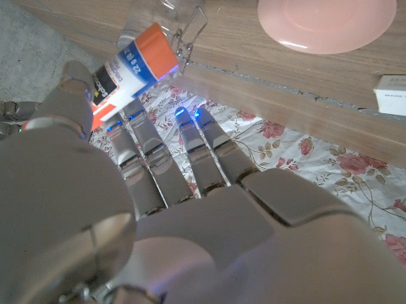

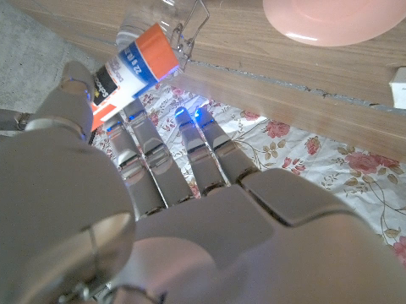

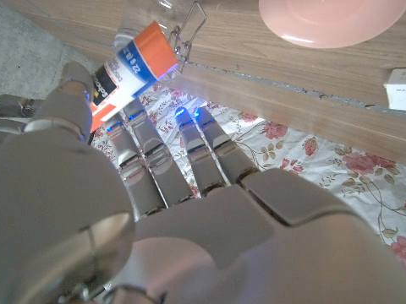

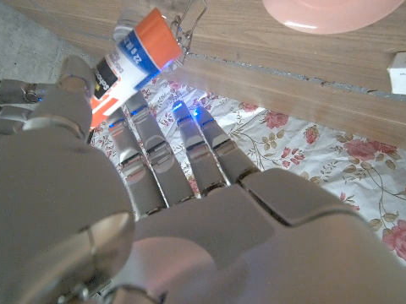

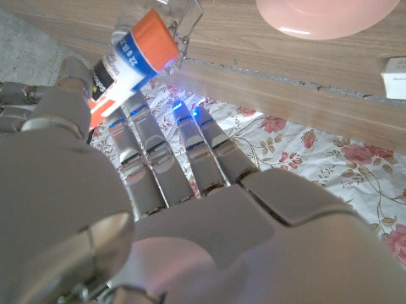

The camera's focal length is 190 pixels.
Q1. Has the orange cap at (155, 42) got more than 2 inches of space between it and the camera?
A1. yes

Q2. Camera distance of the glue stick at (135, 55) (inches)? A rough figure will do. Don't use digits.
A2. four inches

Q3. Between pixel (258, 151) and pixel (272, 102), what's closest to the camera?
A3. pixel (272, 102)

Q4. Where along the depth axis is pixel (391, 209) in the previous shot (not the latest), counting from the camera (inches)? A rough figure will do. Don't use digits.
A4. nineteen inches

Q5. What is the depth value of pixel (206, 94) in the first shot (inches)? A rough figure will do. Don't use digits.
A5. twenty-four inches

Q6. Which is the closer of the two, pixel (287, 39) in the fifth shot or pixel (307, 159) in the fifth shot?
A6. pixel (287, 39) in the fifth shot

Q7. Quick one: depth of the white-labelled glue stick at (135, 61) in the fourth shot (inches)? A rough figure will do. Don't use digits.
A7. four inches

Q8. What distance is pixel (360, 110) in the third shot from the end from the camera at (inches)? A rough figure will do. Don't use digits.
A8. thirteen inches

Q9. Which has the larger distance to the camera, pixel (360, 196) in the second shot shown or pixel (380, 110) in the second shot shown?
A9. pixel (360, 196) in the second shot shown

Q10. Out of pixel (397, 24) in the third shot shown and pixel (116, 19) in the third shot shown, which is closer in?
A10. pixel (397, 24) in the third shot shown

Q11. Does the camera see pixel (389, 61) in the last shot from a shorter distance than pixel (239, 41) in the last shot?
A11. yes

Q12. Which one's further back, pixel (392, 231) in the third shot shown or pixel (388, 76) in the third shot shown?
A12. pixel (392, 231) in the third shot shown

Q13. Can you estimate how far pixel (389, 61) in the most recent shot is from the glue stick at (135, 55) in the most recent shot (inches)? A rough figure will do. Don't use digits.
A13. ten inches

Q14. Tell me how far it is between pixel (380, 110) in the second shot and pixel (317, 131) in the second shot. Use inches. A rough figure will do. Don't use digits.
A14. nine inches

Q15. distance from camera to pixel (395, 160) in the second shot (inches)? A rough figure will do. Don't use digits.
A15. twenty inches

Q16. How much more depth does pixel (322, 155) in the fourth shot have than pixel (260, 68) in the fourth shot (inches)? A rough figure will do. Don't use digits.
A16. seven inches

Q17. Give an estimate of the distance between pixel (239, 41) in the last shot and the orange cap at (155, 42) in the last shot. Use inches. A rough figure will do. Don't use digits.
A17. eight inches

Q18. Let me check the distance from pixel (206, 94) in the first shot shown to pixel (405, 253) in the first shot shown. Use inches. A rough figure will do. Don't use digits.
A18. twenty-three inches

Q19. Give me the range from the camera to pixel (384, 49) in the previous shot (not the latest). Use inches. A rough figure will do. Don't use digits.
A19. nine inches

